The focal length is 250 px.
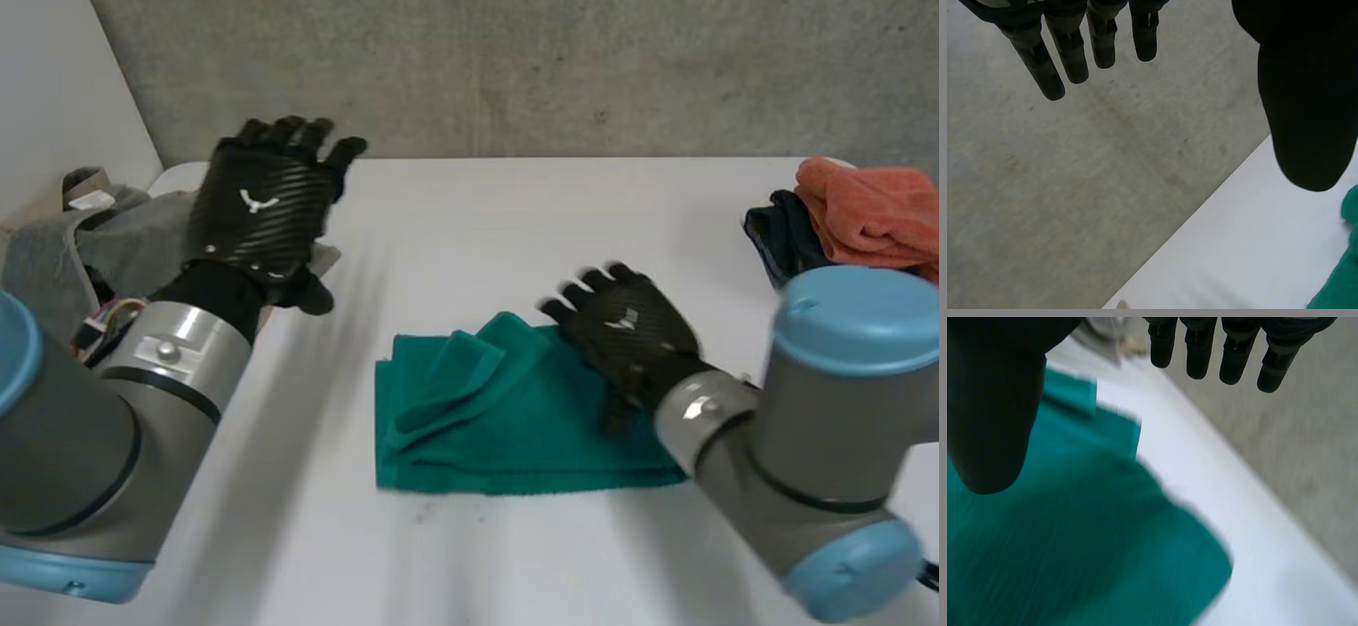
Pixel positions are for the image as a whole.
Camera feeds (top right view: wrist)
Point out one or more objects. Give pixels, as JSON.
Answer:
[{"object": "green cloth", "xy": [1339, 283]}]

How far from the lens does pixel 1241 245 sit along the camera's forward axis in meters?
0.415

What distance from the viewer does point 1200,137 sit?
2.446 feet

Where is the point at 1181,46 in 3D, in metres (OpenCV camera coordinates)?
(0.087, -0.336, 0.768)

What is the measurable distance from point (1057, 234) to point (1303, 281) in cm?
52.1

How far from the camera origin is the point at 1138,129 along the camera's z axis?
0.698 metres

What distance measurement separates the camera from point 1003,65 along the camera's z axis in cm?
62.5

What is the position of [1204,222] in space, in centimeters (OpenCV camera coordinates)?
(12.3, 15.6, 60.0)

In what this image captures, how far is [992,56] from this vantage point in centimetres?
62.1

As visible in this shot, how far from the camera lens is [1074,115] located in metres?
0.656

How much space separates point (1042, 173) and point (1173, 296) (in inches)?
16.15

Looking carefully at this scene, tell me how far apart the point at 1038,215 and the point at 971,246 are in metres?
0.153

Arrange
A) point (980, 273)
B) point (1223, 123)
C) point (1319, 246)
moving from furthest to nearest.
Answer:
point (1223, 123) → point (980, 273) → point (1319, 246)

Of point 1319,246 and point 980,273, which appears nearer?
point 1319,246

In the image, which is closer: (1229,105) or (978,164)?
(978,164)

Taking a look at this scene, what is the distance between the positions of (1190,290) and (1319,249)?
0.690 feet

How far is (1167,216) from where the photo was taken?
68.9cm

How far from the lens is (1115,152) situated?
67.3cm
